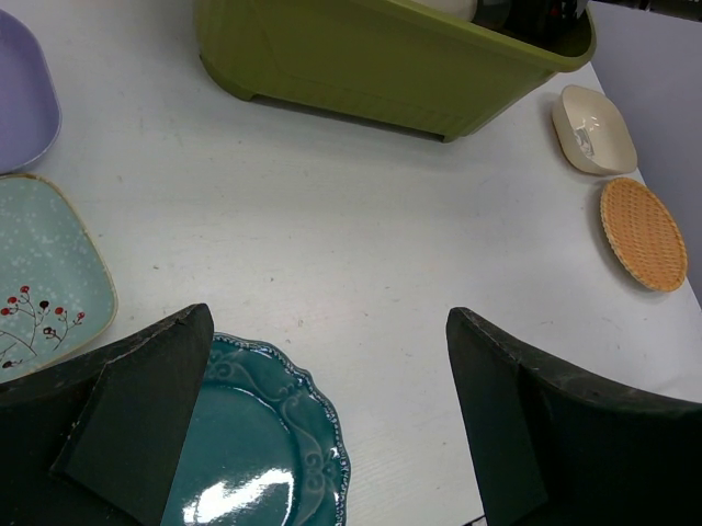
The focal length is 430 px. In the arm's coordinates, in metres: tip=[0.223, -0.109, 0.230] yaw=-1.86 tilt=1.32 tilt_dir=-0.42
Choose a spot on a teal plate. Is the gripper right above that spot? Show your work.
Teal plate: at (264, 462)
Where the gripper would land: (215, 386)
Error right in the image ≈ 0.043 m
Error up in the image ≈ -0.053 m
Image right, in the arm's axes = (cos(yaw), sin(yaw)) = (cos(-1.86), sin(-1.86)) = (-0.285, -0.958)
Image up, in the arm's axes = (-sin(yaw), cos(yaw)) = (0.958, -0.285)
Move = error right × image right + error up × image up = 0.043 × (-0.285, -0.958) + (-0.053) × (0.958, -0.285) = (-0.063, -0.026) m
Target = tip + move = (0.223, -0.109) + (-0.063, -0.026) = (0.160, -0.135) m
Distance to move = √((-0.063)² + (-0.026)²) = 0.068 m
Lined up (within 0.02 m)? 0.068 ≥ 0.02, so no
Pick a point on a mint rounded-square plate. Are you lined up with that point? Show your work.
Mint rounded-square plate: at (57, 289)
Where the gripper would land: (215, 386)
Error right in the image ≈ -0.116 m
Error up in the image ≈ 0.057 m
Image right, in the arm's axes = (cos(yaw), sin(yaw)) = (cos(-1.86), sin(-1.86)) = (-0.285, -0.958)
Image up, in the arm's axes = (-sin(yaw), cos(yaw)) = (0.958, -0.285)
Move = error right × image right + error up × image up = -0.116 × (-0.285, -0.958) + 0.057 × (0.958, -0.285) = (0.088, 0.095) m
Target = tip + move = (0.223, -0.109) + (0.088, 0.095) = (0.311, -0.014) m
Distance to move = √(0.088² + 0.095²) = 0.129 m
Lined up (within 0.02 m)? 0.129 ≥ 0.02, so no
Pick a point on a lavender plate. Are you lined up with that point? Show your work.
Lavender plate: at (30, 112)
Where the gripper would land: (215, 386)
Error right in the image ≈ -0.165 m
Error up in the image ≈ 0.192 m
Image right, in the arm's axes = (cos(yaw), sin(yaw)) = (cos(-1.86), sin(-1.86)) = (-0.285, -0.958)
Image up, in the arm's axes = (-sin(yaw), cos(yaw)) = (0.958, -0.285)
Move = error right × image right + error up × image up = -0.165 × (-0.285, -0.958) + 0.192 × (0.958, -0.285) = (0.231, 0.103) m
Target = tip + move = (0.223, -0.109) + (0.231, 0.103) = (0.454, -0.006) m
Distance to move = √(0.231² + 0.103²) = 0.253 m
Lined up (within 0.02 m)? 0.253 ≥ 0.02, so no
